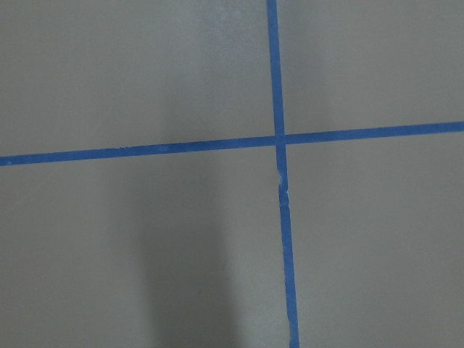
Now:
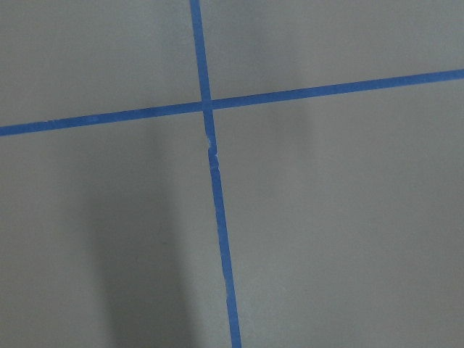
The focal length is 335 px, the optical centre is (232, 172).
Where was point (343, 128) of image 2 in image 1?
[421, 171]
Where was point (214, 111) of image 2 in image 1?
[287, 146]
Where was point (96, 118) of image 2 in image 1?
[168, 148]
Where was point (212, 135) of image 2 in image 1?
[283, 170]
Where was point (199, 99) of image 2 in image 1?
[273, 133]
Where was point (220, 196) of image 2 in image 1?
[289, 235]
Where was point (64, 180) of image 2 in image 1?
[131, 208]
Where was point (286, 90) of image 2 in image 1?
[363, 128]
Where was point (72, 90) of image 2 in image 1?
[145, 118]
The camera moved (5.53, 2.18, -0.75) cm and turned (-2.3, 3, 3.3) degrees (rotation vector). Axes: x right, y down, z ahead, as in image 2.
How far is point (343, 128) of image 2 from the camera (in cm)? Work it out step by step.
Match in image 1: (421, 171)
Lens distortion: small
Without the rotation = (421, 171) rotated by (2.3, -3, -3.3) degrees = (398, 148)
Shift in x = 398 − 343 = 55 px
Pixels from centre = 398 − 232 = 166 px
Depth = (focal length × move right − pixels from centre × move ahead) ÷ shift = (335 × 5.53 − 166 × (-0.75)) ÷ 55 = (1852.55 − (-124.5)) ÷ 55 = 1977.05 ÷ 55 = 35.9 cm
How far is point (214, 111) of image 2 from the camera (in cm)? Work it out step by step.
Match in image 1: (287, 146)
Lens distortion: small
Without the rotation = (287, 146) rotated by (2.3, -3, -3.3) degrees = (267, 130)
Shift in x = 267 − 214 = 53 px
Pixels from centre = 267 − 232 = 35 px
Depth = (focal length × move right − pixels from centre × move ahead) ÷ shift = (335 × 5.53 − 35 × (-0.75)) ÷ 53 = (1852.55 − (-26.25)) ÷ 53 = 1878.8 ÷ 53 = 35.4 cm
